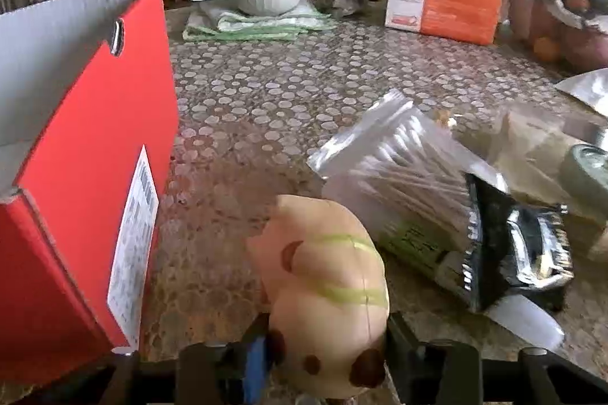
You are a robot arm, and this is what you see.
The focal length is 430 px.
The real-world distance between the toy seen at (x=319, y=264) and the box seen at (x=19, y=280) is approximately 9 cm.
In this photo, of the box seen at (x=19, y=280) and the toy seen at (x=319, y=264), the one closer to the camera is the box.
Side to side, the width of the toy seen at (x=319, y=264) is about 4 cm.
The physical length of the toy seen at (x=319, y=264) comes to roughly 7 cm.
